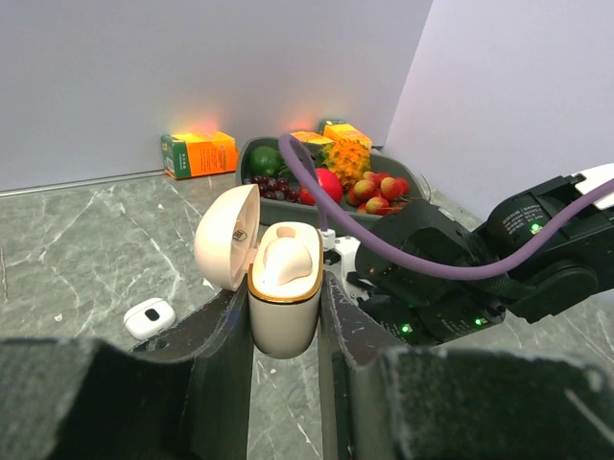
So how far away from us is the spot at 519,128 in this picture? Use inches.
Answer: about 29.6 inches
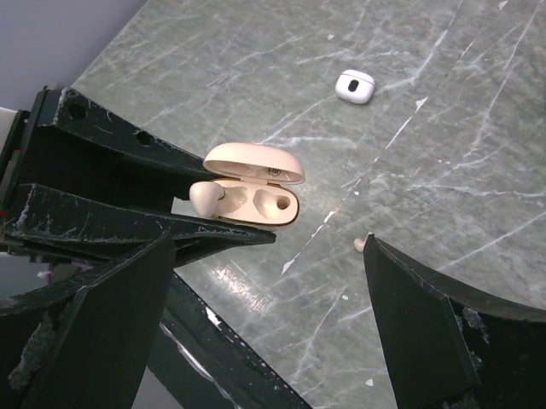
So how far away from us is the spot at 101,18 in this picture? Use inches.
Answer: about 23.5 inches
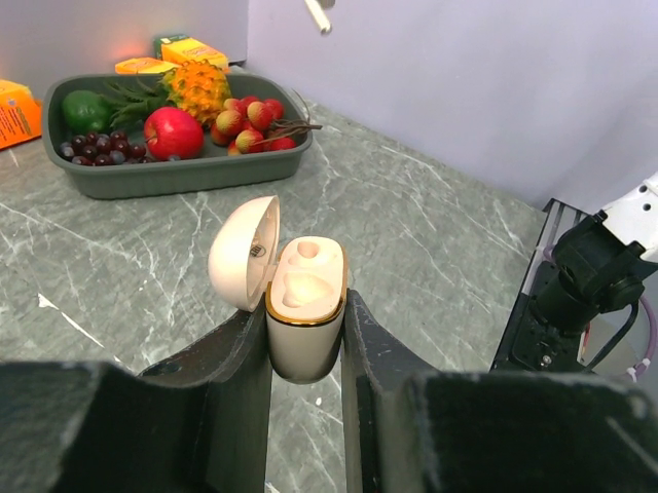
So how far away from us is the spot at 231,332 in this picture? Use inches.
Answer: about 3.9 inches
